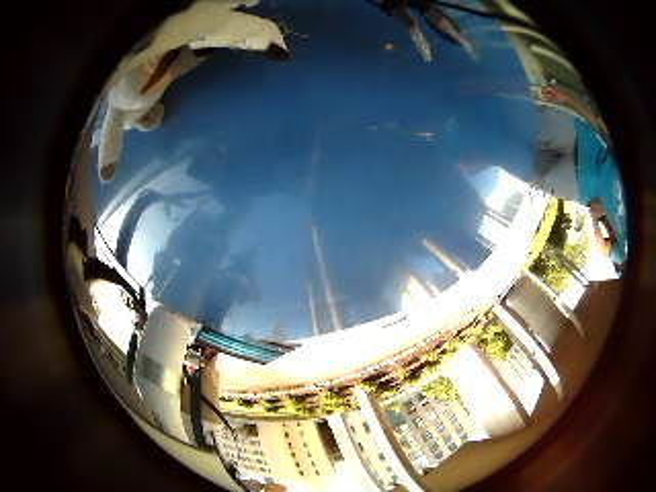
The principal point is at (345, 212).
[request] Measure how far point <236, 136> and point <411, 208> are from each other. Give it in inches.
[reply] 7.1
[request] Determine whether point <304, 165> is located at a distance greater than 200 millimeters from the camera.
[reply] No.
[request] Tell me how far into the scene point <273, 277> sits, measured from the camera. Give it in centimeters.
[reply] 15.5
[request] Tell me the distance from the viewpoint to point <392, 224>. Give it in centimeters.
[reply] 16.8
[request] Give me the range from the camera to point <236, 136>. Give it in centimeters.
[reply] 8.9
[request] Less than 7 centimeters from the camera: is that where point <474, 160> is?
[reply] No.
